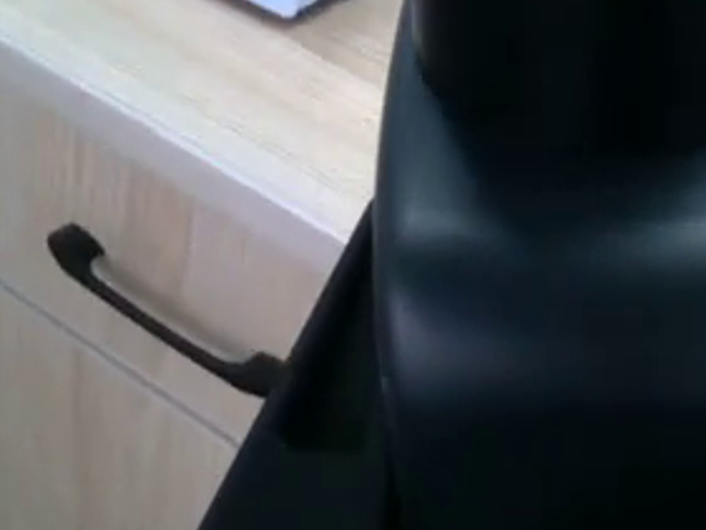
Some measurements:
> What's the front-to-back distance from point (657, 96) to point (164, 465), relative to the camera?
42 cm.
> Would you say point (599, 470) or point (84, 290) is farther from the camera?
Point (84, 290).
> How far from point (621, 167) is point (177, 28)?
36 cm.
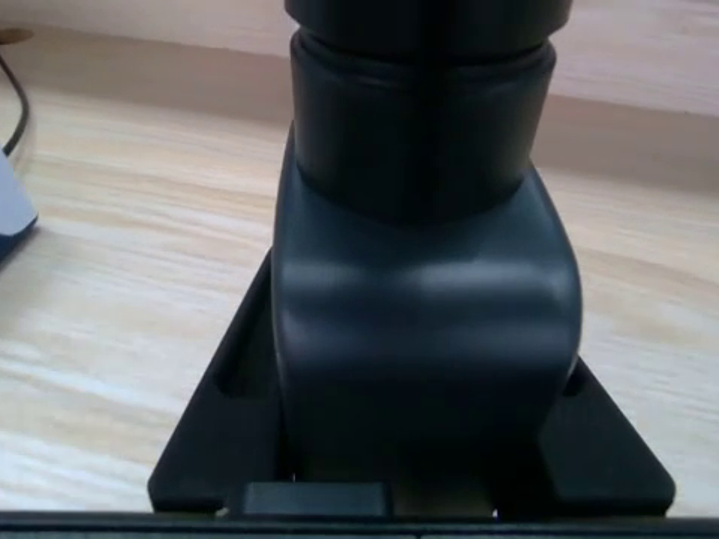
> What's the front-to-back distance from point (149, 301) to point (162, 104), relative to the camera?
15 cm.
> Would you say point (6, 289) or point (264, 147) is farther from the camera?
Point (264, 147).
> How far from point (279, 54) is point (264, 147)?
16 cm.
